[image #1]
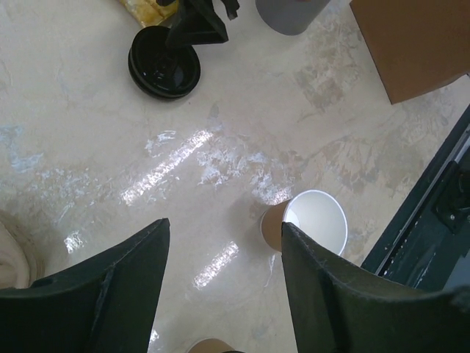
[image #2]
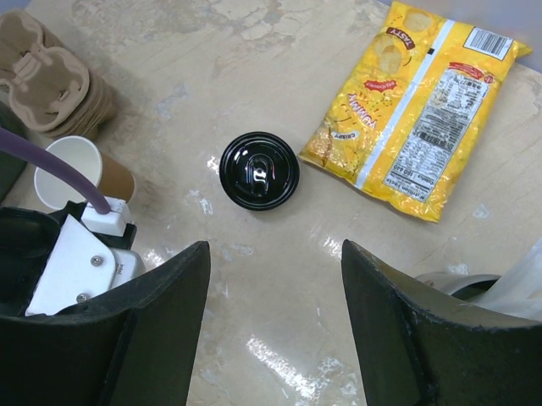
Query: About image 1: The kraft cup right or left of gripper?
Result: right
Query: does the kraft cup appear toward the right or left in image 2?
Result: left
